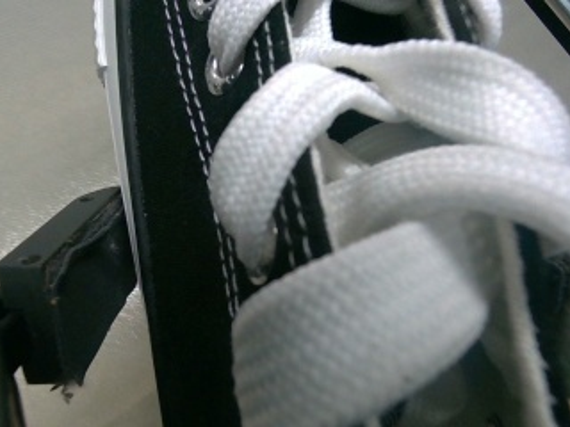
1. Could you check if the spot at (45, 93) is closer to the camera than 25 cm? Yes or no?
No
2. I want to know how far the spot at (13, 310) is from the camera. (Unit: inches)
2.6 in
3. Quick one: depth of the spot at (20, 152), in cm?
32.1 cm
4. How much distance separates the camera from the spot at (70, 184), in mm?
327 mm
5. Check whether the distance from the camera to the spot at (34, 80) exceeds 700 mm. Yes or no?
No
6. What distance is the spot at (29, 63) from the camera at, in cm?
33.9 cm
